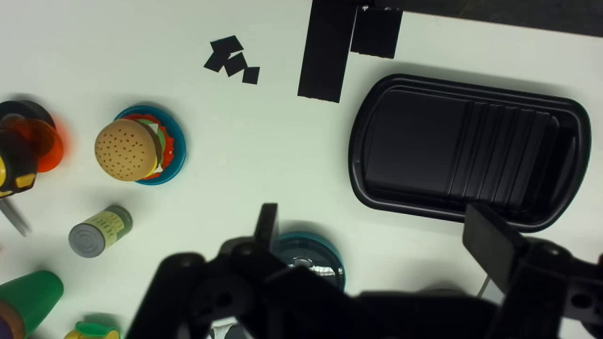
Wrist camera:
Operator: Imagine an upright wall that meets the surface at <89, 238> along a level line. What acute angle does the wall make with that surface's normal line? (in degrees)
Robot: 2
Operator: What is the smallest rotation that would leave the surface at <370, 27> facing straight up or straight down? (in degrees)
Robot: 1
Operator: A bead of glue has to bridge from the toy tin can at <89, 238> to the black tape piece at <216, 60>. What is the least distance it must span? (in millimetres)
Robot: 209
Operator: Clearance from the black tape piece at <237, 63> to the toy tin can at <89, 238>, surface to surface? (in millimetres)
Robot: 218
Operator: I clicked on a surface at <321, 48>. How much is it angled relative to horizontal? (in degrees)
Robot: 1
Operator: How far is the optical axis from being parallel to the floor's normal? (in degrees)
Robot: 14
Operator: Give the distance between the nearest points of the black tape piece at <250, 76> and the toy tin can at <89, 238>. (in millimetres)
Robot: 225
